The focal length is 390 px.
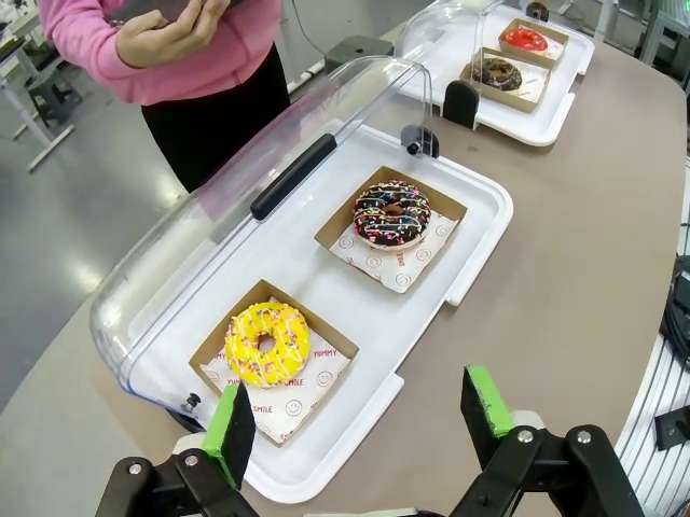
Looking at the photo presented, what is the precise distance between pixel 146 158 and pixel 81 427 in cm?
153.6

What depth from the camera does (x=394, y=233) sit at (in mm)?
441

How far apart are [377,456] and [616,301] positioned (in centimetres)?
34.5

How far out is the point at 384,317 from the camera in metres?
0.428

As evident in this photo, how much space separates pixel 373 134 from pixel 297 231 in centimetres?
18.4

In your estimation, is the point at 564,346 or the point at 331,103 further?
the point at 564,346

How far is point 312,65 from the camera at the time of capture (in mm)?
2193

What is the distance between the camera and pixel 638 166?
1.644 feet

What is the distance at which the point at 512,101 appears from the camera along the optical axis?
55.9cm

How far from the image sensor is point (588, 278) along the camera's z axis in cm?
42.7

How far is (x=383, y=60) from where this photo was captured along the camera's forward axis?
38.3 centimetres

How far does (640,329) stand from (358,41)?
162.9cm

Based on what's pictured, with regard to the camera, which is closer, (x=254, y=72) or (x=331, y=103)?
(x=331, y=103)

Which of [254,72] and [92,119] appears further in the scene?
[92,119]

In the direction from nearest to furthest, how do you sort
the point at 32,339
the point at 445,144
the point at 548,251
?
1. the point at 548,251
2. the point at 445,144
3. the point at 32,339

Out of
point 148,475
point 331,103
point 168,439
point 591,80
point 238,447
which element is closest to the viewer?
point 148,475

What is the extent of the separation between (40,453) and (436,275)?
74.50 inches

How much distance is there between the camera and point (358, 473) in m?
0.358

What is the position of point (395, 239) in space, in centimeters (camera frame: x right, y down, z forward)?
(5.7, -2.8, 44.2)

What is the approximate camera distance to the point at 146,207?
186.8 centimetres

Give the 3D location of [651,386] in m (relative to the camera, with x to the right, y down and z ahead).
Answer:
(0.501, 0.200, 0.473)

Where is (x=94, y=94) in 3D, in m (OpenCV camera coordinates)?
(-2.140, -1.449, 2.623)

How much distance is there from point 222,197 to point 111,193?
2126 mm
